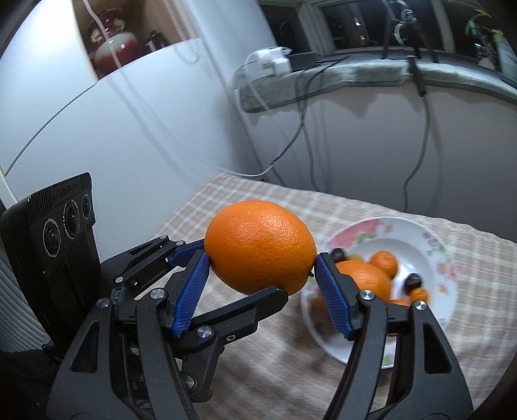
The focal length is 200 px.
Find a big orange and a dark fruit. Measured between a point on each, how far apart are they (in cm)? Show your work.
Big orange: at (257, 245), depth: about 10.5 cm
Dark fruit: at (413, 282), depth: about 15.3 cm
Difference across the image: about 17.6 cm
Depth difference = 15.3 - 10.5 = 4.8 cm
Distance = sqrt(difference across the image^2 + depth difference^2) = sqrt(17.6^2 + 4.8^2) = 18.2 cm
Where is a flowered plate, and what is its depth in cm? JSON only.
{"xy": [420, 253], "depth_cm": 17.4}
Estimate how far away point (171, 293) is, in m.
0.08
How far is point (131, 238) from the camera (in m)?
0.42
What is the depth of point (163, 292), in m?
0.07
